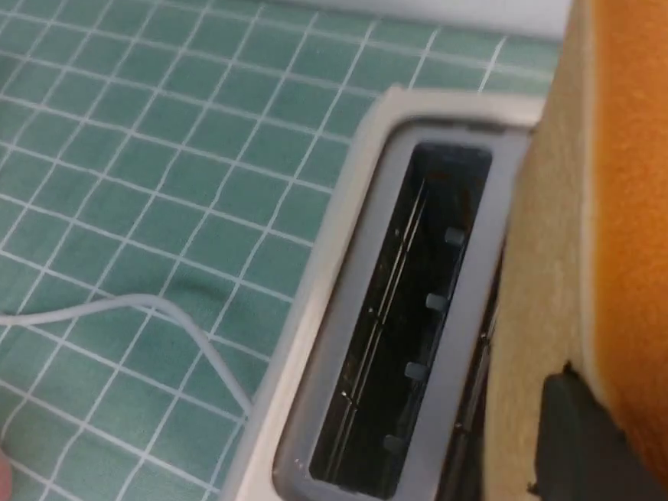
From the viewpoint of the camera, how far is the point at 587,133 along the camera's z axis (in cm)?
11.3

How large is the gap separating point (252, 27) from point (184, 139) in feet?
0.345

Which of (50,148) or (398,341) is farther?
(50,148)

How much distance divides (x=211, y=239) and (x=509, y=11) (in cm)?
24.1

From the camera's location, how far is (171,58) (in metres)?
0.547

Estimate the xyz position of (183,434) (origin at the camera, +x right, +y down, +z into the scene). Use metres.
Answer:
(-0.090, 0.110, 0.417)

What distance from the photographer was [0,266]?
503mm

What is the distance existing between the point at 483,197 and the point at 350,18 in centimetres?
31.8

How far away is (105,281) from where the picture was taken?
1.557 feet

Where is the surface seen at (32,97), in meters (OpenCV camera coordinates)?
(-0.243, -0.124, 0.568)

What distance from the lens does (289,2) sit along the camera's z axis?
1.744 feet

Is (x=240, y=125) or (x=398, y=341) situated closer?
(x=398, y=341)

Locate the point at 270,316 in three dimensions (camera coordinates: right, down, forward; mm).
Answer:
(-39, 40, 421)

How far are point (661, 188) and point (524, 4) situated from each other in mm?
361

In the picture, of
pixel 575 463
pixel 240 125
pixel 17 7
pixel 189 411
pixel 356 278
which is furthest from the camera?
pixel 17 7

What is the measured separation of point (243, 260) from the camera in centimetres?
44.6

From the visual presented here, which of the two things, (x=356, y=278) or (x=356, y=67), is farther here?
(x=356, y=67)

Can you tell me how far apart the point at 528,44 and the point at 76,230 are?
33.4 centimetres

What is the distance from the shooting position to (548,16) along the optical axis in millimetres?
430

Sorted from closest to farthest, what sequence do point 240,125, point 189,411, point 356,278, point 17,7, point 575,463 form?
point 575,463, point 356,278, point 189,411, point 240,125, point 17,7

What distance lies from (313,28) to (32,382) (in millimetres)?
314

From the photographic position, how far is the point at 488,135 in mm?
241

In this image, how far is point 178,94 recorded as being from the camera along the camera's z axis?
0.527m
